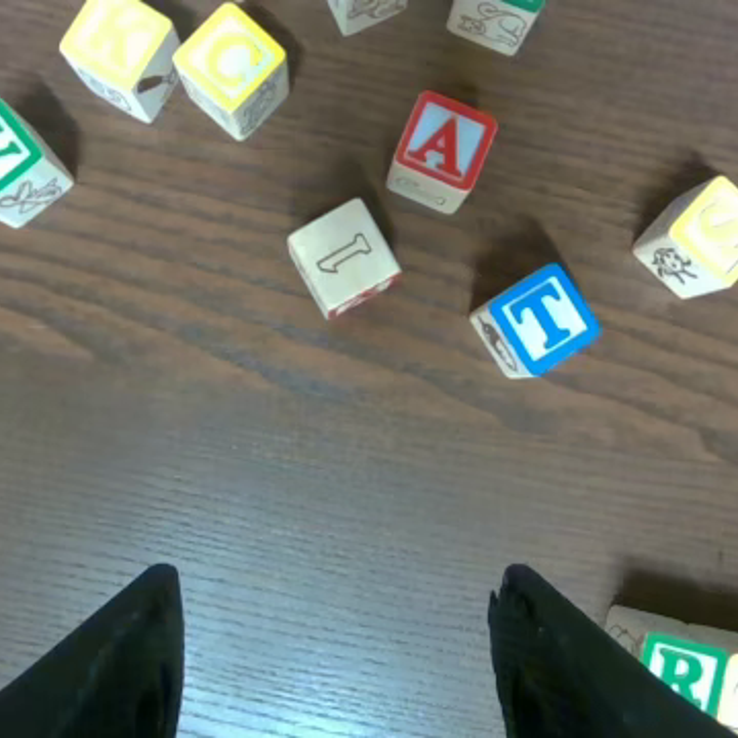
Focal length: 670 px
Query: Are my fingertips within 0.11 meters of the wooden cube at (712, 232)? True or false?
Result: False
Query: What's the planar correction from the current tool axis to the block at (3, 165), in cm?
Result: You'd move 11.4 centimeters left and 3.5 centimeters up.
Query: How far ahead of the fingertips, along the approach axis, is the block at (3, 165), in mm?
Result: About 165 millimeters along the axis.
